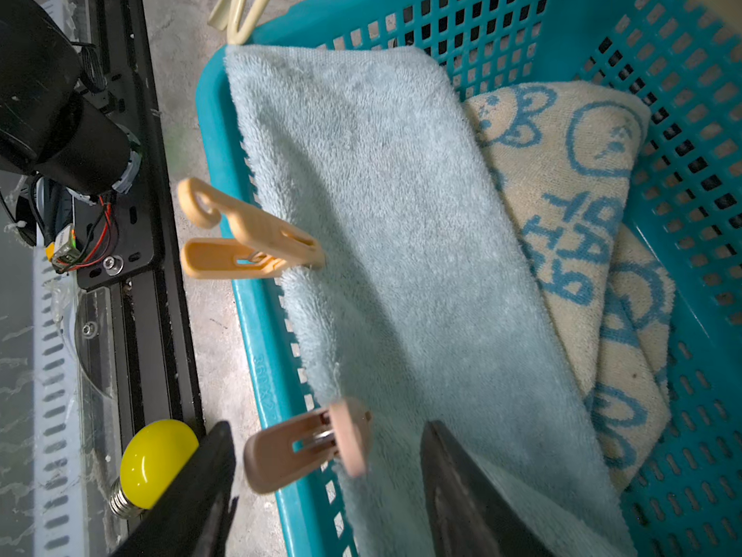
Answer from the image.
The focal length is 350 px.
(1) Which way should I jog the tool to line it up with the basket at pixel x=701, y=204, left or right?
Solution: right
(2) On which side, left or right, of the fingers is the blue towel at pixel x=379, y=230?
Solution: right
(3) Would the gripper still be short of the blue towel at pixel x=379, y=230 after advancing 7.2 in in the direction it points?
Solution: no
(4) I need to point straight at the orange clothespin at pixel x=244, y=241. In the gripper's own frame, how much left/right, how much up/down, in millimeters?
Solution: left 23 mm, up 41 mm
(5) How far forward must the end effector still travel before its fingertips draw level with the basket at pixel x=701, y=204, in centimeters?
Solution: approximately 11.9 cm
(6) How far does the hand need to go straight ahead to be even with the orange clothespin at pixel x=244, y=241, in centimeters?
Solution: approximately 3.1 cm
